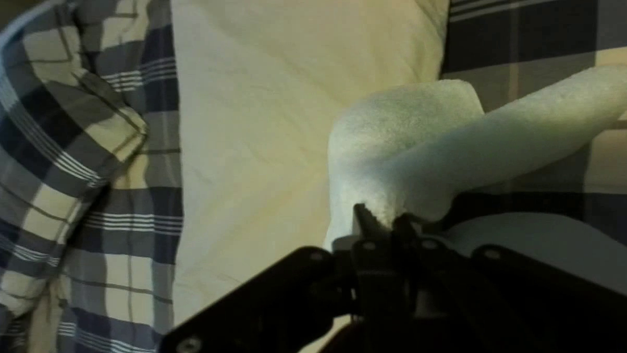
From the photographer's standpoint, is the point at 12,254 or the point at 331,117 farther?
the point at 12,254

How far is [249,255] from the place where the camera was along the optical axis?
1.815 ft

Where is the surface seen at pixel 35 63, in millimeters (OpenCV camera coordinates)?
(-587, -239, 808)

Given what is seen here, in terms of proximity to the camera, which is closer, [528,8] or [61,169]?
[528,8]

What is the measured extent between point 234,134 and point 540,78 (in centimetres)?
39.0

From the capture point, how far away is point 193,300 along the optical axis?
24.20 inches

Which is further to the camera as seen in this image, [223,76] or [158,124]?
[158,124]

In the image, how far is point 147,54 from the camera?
0.761 m

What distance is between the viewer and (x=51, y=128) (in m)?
0.767

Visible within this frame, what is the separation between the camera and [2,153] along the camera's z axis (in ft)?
2.594

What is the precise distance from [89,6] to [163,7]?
25.2 cm

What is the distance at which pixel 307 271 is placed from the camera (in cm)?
11.3

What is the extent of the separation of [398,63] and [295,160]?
0.174 metres

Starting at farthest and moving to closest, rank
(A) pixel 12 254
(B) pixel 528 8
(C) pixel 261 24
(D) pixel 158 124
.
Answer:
(A) pixel 12 254 > (D) pixel 158 124 > (C) pixel 261 24 > (B) pixel 528 8

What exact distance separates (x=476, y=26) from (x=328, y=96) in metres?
0.191

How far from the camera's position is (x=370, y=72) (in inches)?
17.54

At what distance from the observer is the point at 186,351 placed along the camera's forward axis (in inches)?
3.23

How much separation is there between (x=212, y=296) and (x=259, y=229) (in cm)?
14.9

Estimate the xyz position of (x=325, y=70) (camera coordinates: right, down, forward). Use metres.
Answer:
(0.015, -0.130, 0.472)

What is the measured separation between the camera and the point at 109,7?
83.4 centimetres

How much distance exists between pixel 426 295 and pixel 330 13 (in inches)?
16.55

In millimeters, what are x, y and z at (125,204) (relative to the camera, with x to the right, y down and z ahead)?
(-420, 63, 851)

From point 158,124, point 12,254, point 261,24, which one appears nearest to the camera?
point 261,24
